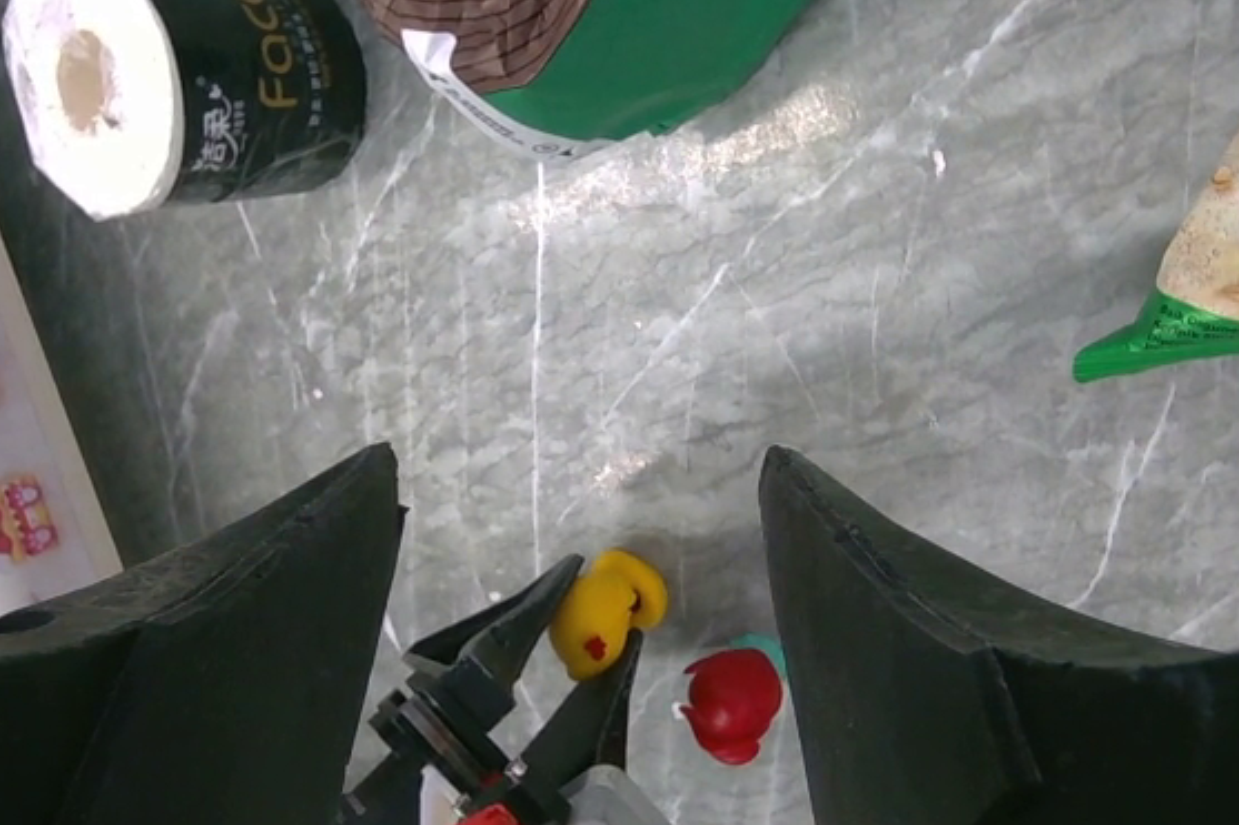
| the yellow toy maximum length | 5 cm. |
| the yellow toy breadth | 3 cm. |
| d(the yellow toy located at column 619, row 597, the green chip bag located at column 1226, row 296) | 24 cm. |
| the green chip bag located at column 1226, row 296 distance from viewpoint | 20 cm. |
